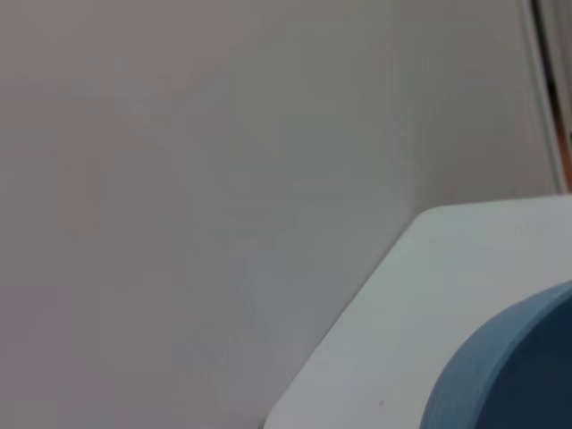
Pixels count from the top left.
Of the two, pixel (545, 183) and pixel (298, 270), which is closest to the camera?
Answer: Pixel (298, 270).
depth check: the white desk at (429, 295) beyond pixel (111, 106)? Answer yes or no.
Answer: Yes.
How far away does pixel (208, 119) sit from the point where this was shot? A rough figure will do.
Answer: 17 inches.
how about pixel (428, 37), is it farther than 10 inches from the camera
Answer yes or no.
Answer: Yes.
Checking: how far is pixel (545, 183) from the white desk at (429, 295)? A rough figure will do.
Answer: 24 inches.
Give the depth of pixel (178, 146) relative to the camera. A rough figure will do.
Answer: 16 inches.
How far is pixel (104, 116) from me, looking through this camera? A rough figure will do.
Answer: 15 inches.
